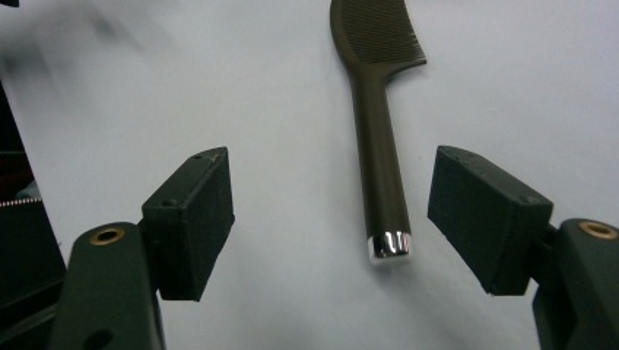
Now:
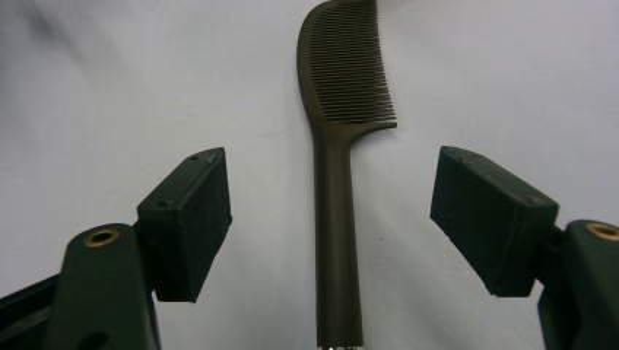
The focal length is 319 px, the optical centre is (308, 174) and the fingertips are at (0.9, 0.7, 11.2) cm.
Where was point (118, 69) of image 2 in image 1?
[172, 51]
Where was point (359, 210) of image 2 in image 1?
[399, 136]
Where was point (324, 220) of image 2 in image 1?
[367, 142]
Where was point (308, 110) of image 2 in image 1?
[344, 57]
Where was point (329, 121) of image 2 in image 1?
[364, 63]
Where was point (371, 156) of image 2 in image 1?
[405, 92]
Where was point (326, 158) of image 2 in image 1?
[364, 95]
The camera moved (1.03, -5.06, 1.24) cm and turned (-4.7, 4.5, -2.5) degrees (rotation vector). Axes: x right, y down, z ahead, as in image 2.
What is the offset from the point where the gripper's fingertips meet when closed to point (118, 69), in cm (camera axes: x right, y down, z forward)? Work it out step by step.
Match in image 1: (172, 51)
Lens distortion: small
With the camera's turn undone = (172, 51) rotated by (4.7, -4.5, 2.5) degrees = (142, 7)
Shift in y = 7 - 69 = -62 px
Pixels from centre = 7 - 174 = -167 px
Depth = (focal length * move down - pixels from centre * move ahead) / shift = (319 * (-5.06) - (-167) * 1.24) / (-62) = (-1614.14 - (-207.08)) / (-62) = -1407.06 / (-62) = 22.7 cm
Right of the camera ~ -13.7 cm
Down from the camera ~ -7.6 cm
Offset = (right, down, depth) - fingertips = (-13.7, -7.6, 22.7) - (0.9, 0.7, 11.2) = (-14.6, -8.3, 11.5) cm
Between the fingers? no
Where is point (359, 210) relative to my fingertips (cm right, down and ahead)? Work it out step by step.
Match in image 1: (399, 136)
Lens distortion: small
With the camera's turn undone = (399, 136) rotated by (4.7, -4.5, 2.5) degrees = (376, 114)
Shift in y = 114 - 210 = -96 px
Pixels from centre = 114 - 174 = -60 px
Depth = (focal length * move down - pixels from centre * move ahead) / shift = (319 * (-5.06) - (-60) * 1.24) / (-96) = (-1614.14 - (-74.4)) / (-96) = -1539.74 / (-96) = 16.0 cm
Right of the camera = (x - centre x) * depth / focal length = (359 - 308) * 16.0 / 319 = 2.6 cm
Down from the camera = (y - centre y) * depth / focal length = (210 - 174) * 16.0 / 319 = 1.8 cm
Offset = (right, down, depth) - fingertips = (2.6, 1.8, 16.0) - (0.9, 0.7, 11.2) = (1.7, 1.1, 4.8) cm
Between the fingers? no
